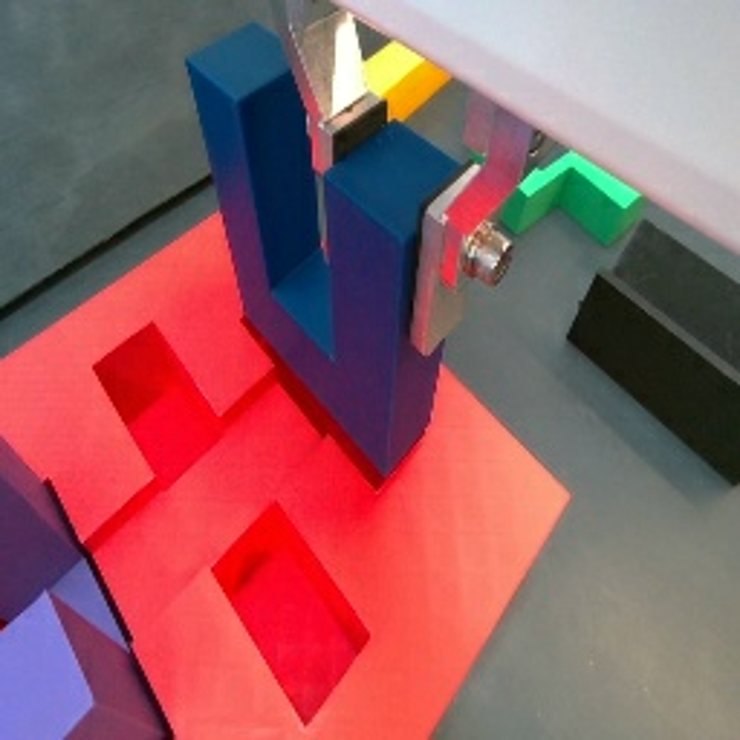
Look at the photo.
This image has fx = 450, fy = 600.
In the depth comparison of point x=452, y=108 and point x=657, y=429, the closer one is point x=657, y=429.
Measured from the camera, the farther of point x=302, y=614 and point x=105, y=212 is point x=105, y=212.
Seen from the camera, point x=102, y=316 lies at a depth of 0.24 m.
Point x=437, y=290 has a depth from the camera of 0.13 m.
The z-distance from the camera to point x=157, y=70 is 0.34 m.
